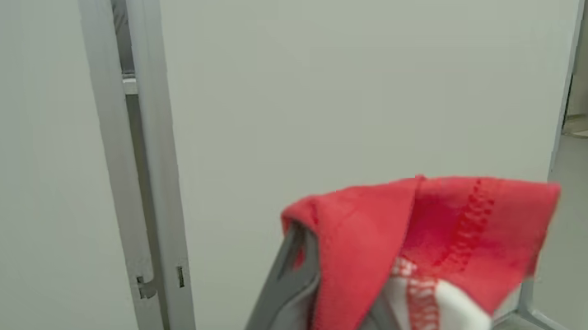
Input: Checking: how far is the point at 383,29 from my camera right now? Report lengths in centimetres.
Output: 63.9cm
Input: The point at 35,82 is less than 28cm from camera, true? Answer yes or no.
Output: No
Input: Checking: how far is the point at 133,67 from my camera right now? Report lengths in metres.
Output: 0.495m
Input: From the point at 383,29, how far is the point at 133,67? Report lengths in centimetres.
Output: 37.5cm
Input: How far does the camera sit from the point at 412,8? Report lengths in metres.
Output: 0.655m
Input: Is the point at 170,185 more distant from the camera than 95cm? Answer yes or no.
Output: No
